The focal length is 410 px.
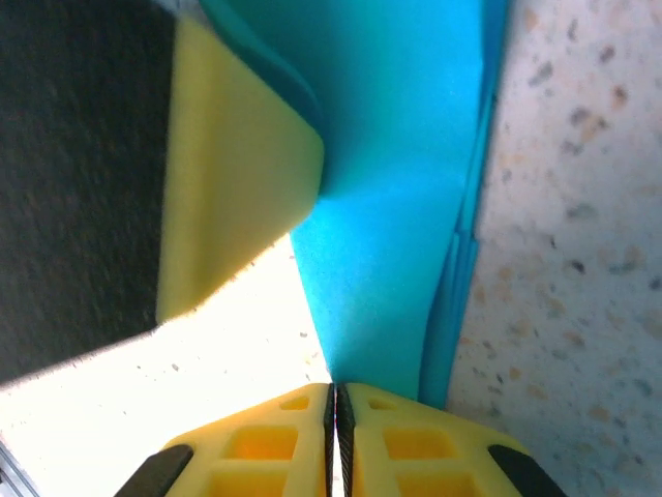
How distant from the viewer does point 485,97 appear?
61mm

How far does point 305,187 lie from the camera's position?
0.236 feet

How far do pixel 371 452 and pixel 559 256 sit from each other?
0.041 metres

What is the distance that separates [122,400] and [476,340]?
146mm

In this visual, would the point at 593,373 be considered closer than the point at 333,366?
Yes

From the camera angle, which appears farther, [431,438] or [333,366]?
[333,366]

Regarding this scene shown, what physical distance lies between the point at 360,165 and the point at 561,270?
0.037 m

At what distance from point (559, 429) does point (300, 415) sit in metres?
0.045

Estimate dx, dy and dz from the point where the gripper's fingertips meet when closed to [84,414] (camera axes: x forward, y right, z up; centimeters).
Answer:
(9.4, -11.7, -4.1)

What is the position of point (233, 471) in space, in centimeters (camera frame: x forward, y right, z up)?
(5.7, -1.4, -3.1)

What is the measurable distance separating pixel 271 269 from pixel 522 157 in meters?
0.058

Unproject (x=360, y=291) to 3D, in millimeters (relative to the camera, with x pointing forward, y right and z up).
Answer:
(82, 6, -8)

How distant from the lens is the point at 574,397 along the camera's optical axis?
0.066m

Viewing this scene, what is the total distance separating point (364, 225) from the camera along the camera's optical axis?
0.077 metres

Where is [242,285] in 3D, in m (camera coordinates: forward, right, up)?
(0.103, -0.023, -0.008)

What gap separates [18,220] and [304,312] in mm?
62

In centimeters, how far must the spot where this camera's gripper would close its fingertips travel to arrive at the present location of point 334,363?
1.0

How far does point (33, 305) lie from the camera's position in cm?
4.3

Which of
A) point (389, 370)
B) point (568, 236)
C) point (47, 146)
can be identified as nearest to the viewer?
point (47, 146)

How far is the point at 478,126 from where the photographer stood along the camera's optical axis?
0.204ft

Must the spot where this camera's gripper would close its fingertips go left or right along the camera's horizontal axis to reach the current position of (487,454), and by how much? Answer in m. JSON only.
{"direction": "right", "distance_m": 0.022}

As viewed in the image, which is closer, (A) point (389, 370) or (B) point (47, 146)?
(B) point (47, 146)

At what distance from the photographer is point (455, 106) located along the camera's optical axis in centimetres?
6.3

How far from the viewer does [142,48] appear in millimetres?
39

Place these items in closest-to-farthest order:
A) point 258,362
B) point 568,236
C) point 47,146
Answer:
1. point 47,146
2. point 568,236
3. point 258,362

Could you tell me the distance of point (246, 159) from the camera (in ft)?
0.174

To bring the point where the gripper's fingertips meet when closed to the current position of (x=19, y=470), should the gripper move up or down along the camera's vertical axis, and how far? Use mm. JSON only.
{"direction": "down", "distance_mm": 118}
